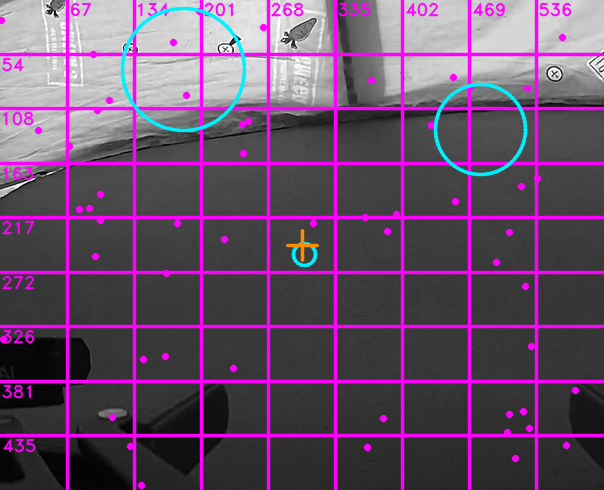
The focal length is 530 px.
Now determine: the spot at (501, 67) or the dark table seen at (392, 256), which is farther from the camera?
The spot at (501, 67)
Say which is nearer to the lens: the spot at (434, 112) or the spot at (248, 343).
The spot at (248, 343)
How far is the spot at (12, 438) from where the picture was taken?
8.0 centimeters
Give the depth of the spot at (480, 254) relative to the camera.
53.0 centimeters
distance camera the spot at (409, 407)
40.1 centimeters
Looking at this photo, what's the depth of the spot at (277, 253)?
60.5 centimeters
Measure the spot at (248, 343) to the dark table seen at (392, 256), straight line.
17.8 centimeters
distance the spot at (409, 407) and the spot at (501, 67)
61.4 centimeters
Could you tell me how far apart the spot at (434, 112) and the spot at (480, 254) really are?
37.6 centimeters
